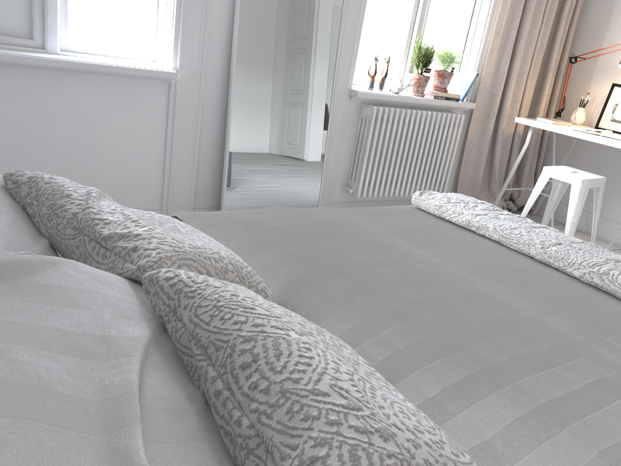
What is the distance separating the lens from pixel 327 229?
1.46m

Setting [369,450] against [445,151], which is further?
[445,151]

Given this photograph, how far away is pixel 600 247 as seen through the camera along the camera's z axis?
170 cm

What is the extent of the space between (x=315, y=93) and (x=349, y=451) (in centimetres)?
286

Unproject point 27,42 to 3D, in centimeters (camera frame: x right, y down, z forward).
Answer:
(-129, -86, 245)

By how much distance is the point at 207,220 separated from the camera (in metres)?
1.49

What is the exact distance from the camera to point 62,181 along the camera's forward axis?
1.08 metres

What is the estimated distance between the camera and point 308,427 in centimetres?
51

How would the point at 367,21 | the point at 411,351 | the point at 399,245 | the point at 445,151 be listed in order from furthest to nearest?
the point at 445,151
the point at 367,21
the point at 399,245
the point at 411,351

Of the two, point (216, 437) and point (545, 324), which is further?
point (545, 324)

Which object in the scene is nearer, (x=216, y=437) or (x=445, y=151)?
(x=216, y=437)

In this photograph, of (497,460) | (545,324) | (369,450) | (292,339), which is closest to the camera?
(369,450)

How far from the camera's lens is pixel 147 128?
2.79 m

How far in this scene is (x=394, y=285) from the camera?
1134mm

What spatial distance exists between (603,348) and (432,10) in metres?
3.03

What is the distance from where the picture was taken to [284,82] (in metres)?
3.03

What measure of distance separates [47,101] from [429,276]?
2091 millimetres

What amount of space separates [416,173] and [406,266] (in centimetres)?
260

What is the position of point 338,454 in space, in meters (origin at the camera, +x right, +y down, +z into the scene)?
(0.02, 0.20, 0.48)

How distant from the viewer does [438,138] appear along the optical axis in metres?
3.75

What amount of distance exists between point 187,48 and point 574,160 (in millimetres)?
3097

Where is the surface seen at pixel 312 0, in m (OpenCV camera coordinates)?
(0.01, -1.27, 2.97)

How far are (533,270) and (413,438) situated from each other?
111 centimetres
